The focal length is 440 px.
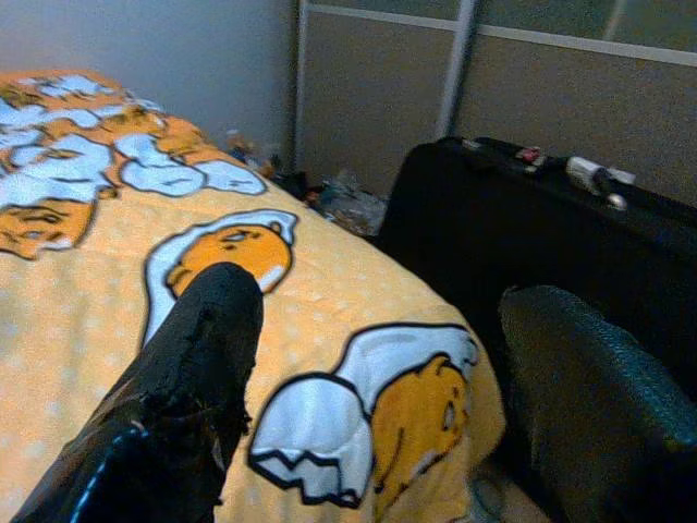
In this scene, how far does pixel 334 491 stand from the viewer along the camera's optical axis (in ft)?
1.12

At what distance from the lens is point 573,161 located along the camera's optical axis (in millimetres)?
753

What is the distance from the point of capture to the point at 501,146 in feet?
2.94

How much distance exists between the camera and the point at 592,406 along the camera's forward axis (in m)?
0.07

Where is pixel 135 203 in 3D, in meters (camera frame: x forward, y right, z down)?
(0.532, -0.256, -0.066)

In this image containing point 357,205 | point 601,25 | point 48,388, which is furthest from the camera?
point 357,205

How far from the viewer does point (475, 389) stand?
499mm

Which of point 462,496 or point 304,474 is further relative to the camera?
point 462,496

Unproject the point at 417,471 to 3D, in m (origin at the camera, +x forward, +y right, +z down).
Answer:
(0.420, 0.066, 0.202)

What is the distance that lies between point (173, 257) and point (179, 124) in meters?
0.47

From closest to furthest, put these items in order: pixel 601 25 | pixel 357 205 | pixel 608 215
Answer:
pixel 608 215
pixel 601 25
pixel 357 205

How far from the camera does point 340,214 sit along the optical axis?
3.980ft

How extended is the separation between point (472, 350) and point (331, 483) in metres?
0.21

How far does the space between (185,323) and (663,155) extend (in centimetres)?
93.4

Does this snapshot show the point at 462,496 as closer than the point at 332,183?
Yes

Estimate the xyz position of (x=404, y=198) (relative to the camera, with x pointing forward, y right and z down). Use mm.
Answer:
(968, 123, -128)

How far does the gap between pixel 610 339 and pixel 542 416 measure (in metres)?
0.02

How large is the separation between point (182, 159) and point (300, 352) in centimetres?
43.0

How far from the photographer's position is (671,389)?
0.06 metres

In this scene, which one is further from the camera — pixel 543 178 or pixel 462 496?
pixel 543 178

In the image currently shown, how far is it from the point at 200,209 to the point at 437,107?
0.76m

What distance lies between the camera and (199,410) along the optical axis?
0.07 meters

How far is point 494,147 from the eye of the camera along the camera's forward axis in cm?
89.5
